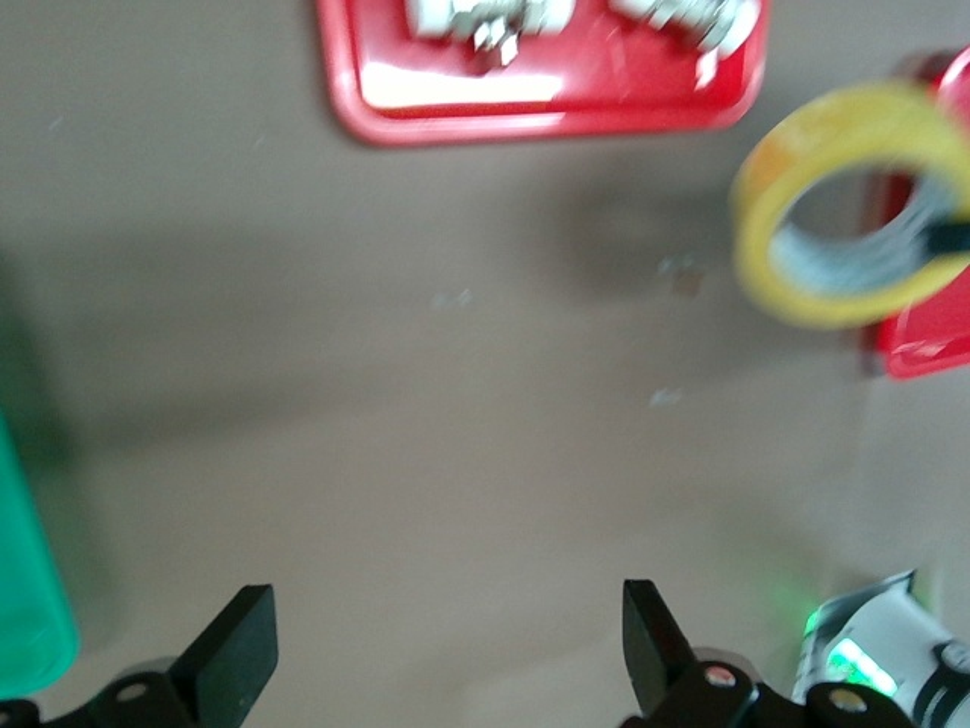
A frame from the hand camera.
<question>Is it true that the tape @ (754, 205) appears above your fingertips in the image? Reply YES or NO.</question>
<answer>YES.</answer>
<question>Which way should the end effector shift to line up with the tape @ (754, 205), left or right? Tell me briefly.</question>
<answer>Right, I think.</answer>
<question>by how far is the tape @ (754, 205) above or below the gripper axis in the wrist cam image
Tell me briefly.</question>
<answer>About 5.5 in up.</answer>
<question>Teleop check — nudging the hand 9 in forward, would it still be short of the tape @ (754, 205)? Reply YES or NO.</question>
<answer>NO</answer>
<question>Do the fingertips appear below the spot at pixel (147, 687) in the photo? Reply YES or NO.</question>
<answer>NO.</answer>
